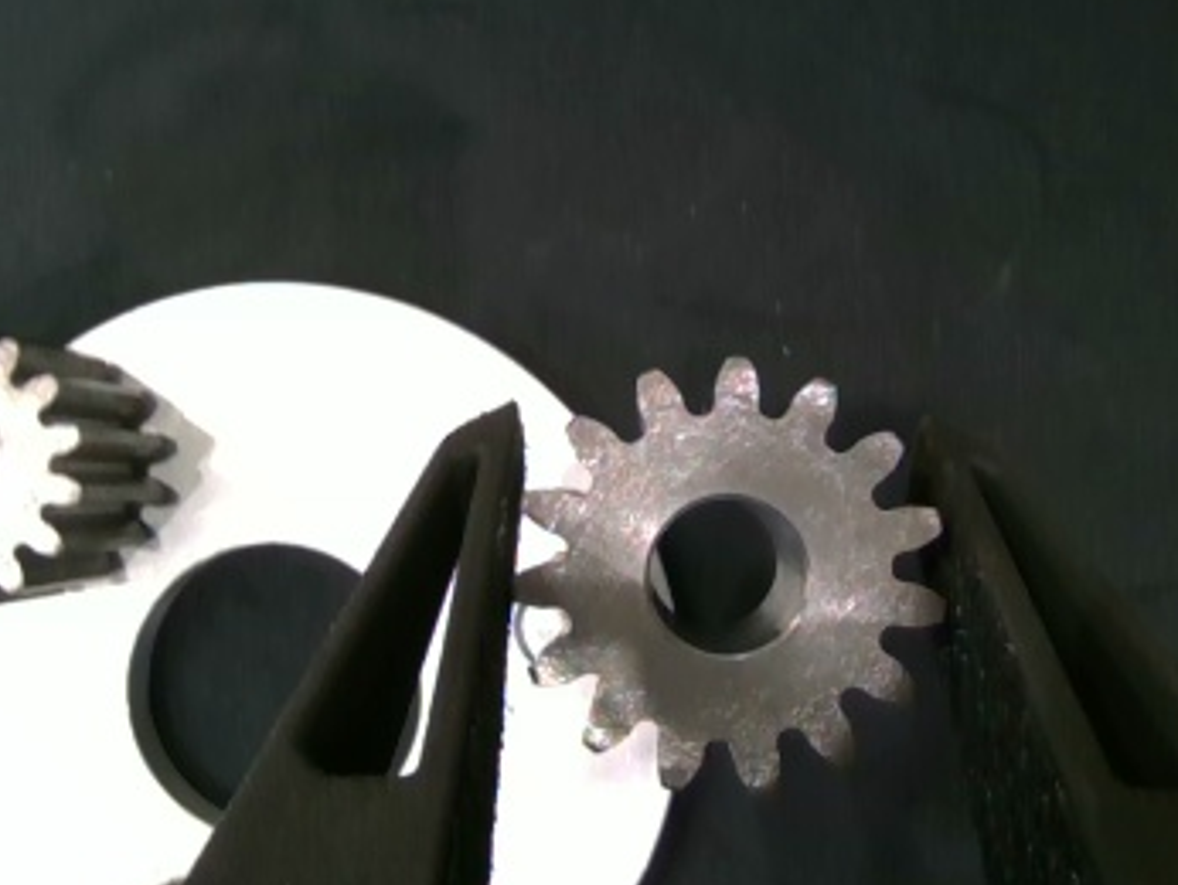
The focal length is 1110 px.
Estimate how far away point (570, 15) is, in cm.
19.2
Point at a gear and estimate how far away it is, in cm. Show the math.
Pixel: (740, 682)
Edges: (730, 362), (730, 750)
Span in pixels = 750 − 362 = 388 px
Physical span ≈ 3.8 cm
Depth = focal length × physical span ÷ span in pixels = 1110 × 3.8 ÷ 388 = 10.9 cm
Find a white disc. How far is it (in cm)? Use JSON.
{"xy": [325, 379], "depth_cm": 18.7}
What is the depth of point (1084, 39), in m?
0.188
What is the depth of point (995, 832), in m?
0.096
